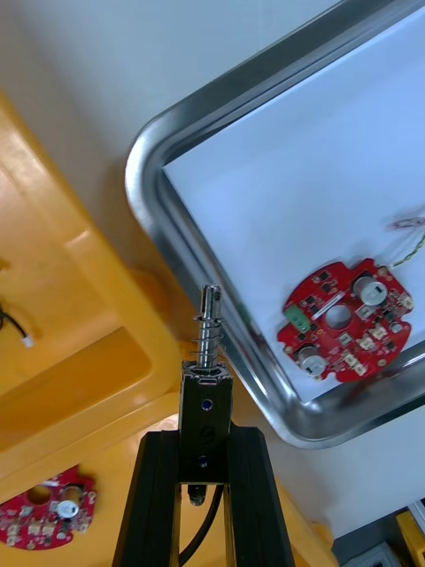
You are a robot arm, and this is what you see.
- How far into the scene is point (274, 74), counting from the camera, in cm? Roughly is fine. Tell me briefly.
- From where the picture was taken, point (274, 74) is about 17cm away.
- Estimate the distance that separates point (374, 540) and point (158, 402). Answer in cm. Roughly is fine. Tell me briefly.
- The Euclidean distance from point (374, 540) to point (158, 402) measures 236cm.
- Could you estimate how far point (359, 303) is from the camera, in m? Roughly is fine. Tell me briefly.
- In this image, the depth of point (359, 303) is roughly 0.24m.
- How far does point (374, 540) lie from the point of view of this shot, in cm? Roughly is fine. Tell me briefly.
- Point (374, 540) lies at roughly 186cm from the camera.
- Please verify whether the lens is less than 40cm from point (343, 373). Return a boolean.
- true
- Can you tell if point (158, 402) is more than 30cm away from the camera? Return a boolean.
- false
